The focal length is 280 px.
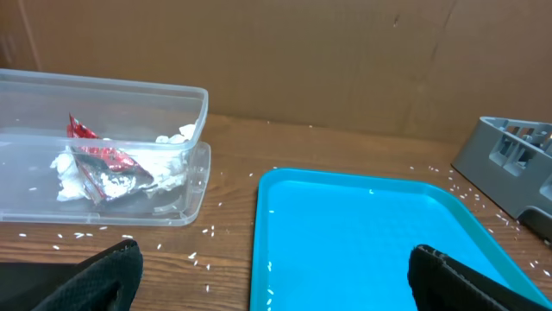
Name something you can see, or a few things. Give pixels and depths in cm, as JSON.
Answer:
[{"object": "cardboard wall", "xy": [301, 60], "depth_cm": 55.9}]

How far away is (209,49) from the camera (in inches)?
21.62

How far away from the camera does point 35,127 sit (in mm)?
421

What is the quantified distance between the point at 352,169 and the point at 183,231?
29.9 cm

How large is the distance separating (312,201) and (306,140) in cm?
19.6

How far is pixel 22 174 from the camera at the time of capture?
290mm

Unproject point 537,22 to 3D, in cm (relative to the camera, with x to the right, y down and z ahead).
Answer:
(49.7, -25.5, 53.1)

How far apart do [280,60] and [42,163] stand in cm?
42.1

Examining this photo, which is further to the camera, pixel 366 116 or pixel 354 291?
pixel 366 116

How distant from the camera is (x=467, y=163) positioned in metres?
0.519

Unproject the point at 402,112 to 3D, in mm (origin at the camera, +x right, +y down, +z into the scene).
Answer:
(278, -96, 619)

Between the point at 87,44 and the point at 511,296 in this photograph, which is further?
the point at 87,44

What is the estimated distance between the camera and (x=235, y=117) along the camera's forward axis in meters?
0.615

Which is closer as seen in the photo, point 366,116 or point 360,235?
point 360,235

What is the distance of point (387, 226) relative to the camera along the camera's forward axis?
14.48 inches

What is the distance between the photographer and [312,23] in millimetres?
526

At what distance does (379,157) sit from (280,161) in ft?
0.658

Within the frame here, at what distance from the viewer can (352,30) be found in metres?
0.533
